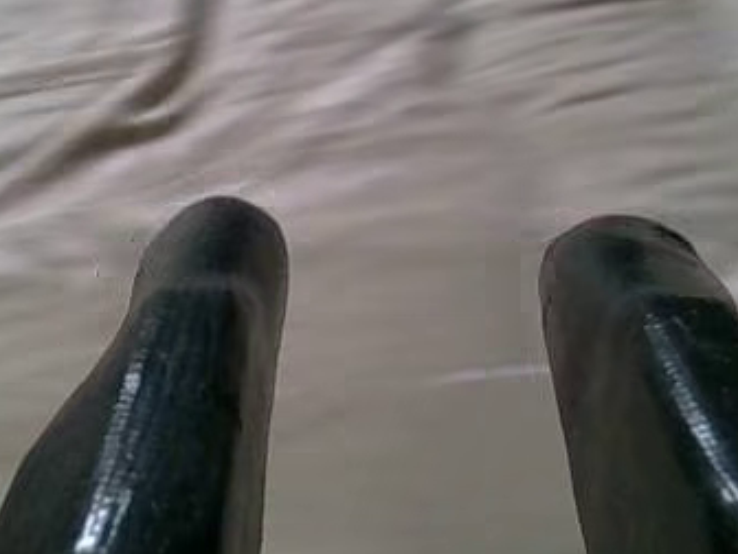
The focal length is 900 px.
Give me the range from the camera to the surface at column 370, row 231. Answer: 0.383 m from the camera.
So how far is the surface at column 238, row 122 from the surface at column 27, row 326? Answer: I get 0.138 m.
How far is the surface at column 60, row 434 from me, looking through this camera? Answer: About 0.064 m.
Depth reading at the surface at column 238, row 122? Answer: 0.432 m or so.
